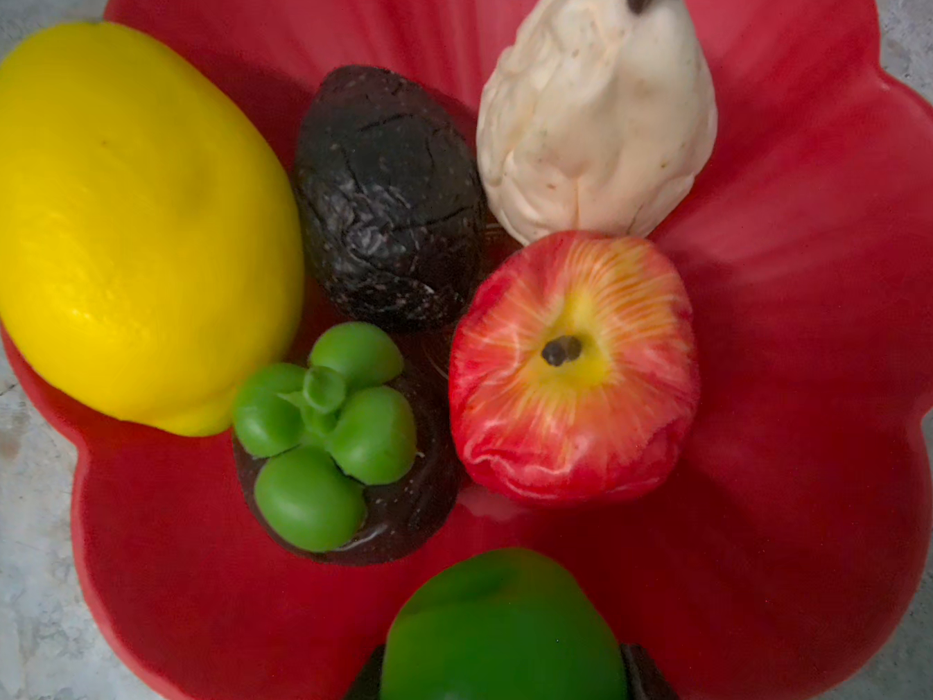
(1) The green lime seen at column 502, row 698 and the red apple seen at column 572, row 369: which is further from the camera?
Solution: the red apple
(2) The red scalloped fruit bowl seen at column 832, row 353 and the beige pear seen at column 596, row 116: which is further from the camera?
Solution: the red scalloped fruit bowl
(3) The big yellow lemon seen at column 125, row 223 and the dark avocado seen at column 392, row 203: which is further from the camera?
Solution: the dark avocado
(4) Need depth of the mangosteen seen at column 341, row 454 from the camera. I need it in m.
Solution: 0.10 metres
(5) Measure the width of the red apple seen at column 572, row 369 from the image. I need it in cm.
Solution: 6 centimetres
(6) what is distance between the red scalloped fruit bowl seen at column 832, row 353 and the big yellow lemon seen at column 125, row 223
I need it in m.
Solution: 0.18 metres
